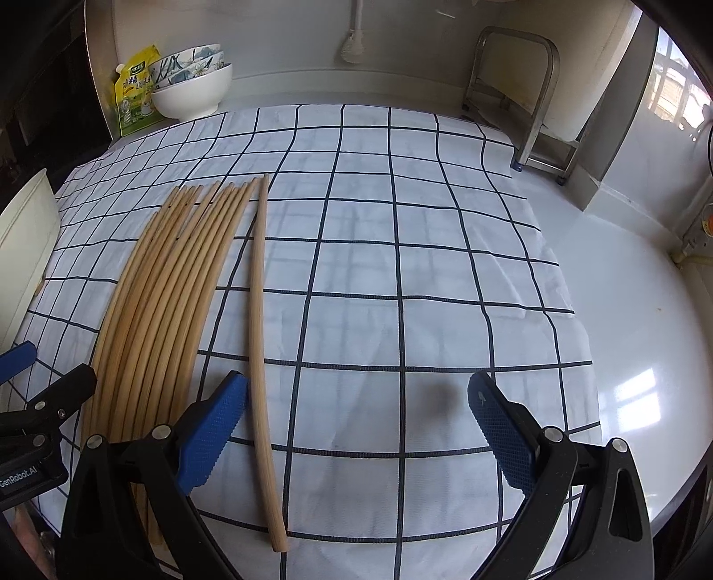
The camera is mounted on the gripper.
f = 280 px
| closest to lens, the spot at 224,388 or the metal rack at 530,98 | The spot at 224,388. |
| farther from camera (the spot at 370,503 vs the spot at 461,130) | The spot at 461,130. |
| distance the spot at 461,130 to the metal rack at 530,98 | 10 cm. |
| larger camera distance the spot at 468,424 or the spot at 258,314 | The spot at 258,314. |
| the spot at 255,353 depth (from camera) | 12 cm. |
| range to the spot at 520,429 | 7 cm. |
